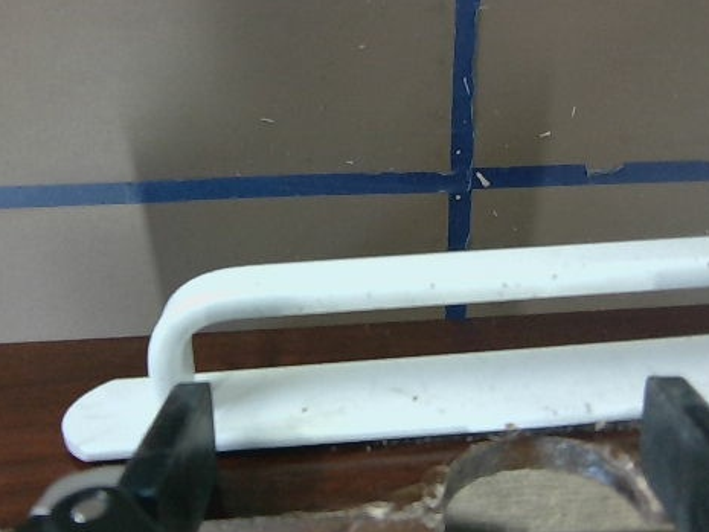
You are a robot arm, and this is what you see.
In a straight line, how far is the white handle from the fingertips? Use cm. A rough figure will do.
Roughly 4 centimeters

